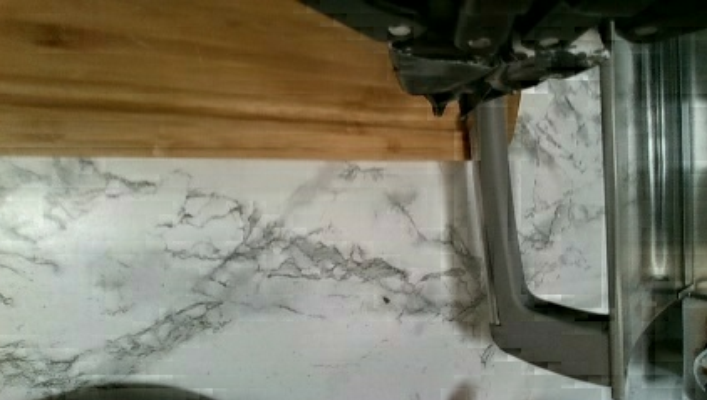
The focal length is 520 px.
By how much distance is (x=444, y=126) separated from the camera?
246 mm

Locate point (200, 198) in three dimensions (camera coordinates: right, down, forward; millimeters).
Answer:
(-60, -1, 202)

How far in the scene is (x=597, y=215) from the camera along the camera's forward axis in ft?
1.150

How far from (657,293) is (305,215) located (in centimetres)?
28.0

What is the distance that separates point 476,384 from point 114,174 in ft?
0.715

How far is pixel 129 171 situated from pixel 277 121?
56 millimetres

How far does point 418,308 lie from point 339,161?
0.290 ft

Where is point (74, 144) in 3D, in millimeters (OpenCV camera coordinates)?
(-87, -17, 164)

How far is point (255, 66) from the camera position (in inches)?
7.63

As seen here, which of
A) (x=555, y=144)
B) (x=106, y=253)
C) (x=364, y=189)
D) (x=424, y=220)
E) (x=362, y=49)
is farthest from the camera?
(x=555, y=144)

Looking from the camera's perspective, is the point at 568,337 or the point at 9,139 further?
the point at 568,337

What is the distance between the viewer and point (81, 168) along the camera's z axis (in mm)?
180

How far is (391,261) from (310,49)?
0.359 ft

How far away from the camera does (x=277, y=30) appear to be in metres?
0.198

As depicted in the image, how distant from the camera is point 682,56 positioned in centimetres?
33.7

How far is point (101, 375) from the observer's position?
0.610 ft

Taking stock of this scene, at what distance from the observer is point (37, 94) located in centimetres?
15.8

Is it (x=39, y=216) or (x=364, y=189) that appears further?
(x=364, y=189)

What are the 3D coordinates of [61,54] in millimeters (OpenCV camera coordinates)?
(-90, -45, 160)

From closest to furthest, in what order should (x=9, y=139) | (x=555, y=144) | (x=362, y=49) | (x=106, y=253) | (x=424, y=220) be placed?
(x=9, y=139) → (x=106, y=253) → (x=362, y=49) → (x=424, y=220) → (x=555, y=144)

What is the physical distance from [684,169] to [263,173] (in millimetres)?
289

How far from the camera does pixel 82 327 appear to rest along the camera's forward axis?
0.597 ft

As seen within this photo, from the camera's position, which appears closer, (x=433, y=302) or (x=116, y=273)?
(x=116, y=273)
